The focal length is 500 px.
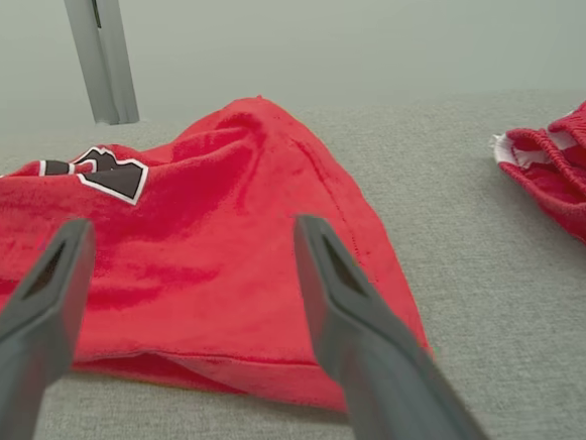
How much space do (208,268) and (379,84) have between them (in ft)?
1.980

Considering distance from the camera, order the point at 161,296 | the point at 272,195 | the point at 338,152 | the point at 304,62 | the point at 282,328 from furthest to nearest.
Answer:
the point at 304,62 > the point at 338,152 > the point at 272,195 > the point at 161,296 > the point at 282,328

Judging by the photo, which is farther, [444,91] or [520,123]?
[444,91]

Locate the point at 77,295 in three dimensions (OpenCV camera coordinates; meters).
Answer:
(-0.040, 0.014, 0.088)

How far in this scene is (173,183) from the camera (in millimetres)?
274

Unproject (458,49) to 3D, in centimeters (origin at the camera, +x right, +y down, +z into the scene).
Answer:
(23.5, -24.7, 77.9)

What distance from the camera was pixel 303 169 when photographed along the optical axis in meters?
0.319

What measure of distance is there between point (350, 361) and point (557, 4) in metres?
0.834

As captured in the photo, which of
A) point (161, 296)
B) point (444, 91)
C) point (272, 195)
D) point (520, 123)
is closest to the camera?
point (161, 296)

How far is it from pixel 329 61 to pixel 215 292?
1.919 feet

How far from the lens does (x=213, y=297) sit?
0.784 ft

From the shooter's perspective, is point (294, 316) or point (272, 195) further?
point (272, 195)

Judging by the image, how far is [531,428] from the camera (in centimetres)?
21.4

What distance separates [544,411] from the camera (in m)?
0.220

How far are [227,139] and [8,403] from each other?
0.300 meters

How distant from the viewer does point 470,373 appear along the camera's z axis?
230 millimetres

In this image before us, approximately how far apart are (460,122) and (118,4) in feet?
1.601

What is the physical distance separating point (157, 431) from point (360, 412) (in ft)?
0.471

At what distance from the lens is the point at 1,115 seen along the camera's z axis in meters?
0.720

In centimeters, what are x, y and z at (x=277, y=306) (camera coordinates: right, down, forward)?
(-0.7, 3.8, 22.5)

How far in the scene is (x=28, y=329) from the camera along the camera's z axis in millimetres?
73

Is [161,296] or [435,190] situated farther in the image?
[435,190]

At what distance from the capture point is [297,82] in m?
0.763
